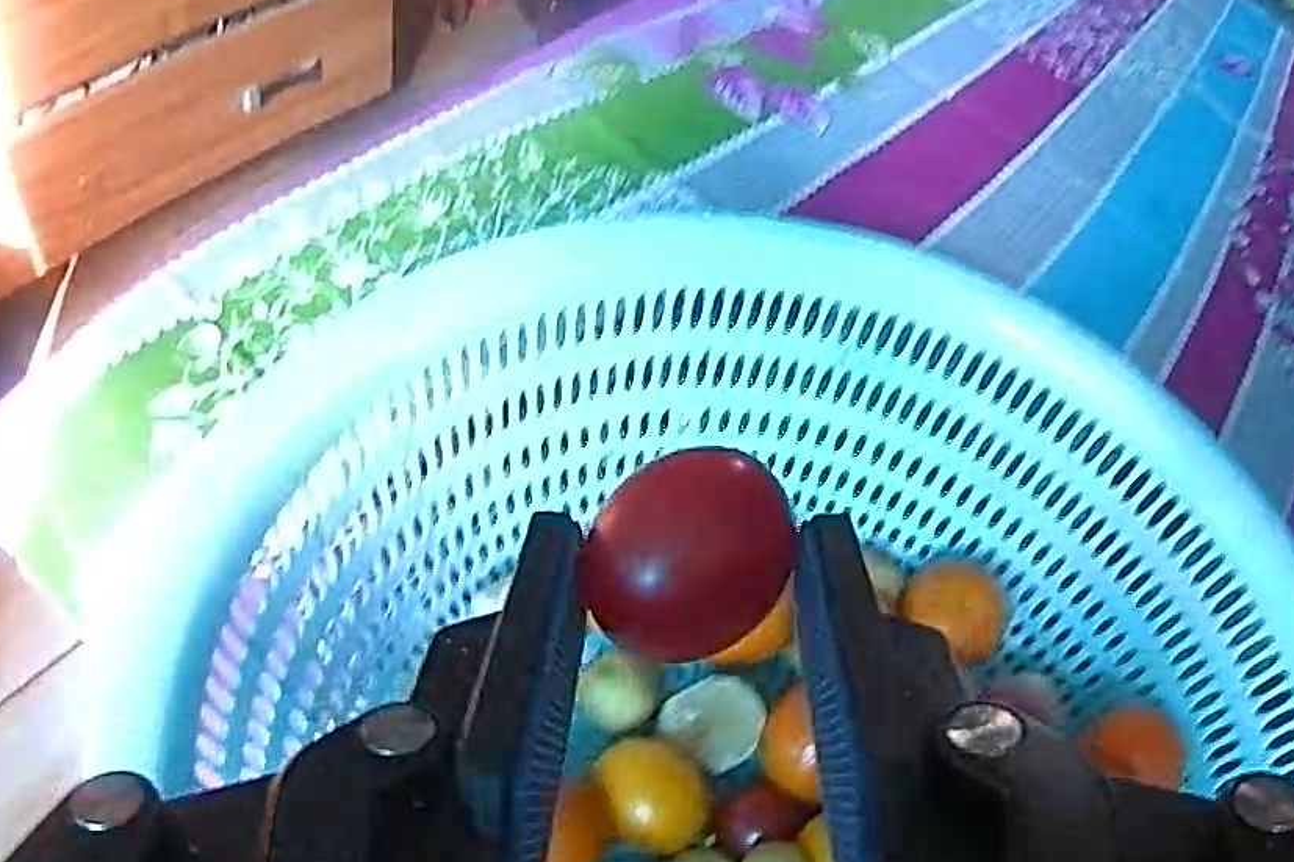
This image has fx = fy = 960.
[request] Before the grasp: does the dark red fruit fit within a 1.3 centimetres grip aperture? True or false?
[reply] false
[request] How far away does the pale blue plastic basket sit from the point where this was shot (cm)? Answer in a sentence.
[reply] The depth is 25.0 centimetres.
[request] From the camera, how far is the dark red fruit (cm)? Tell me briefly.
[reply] About 11.3 centimetres from the camera.
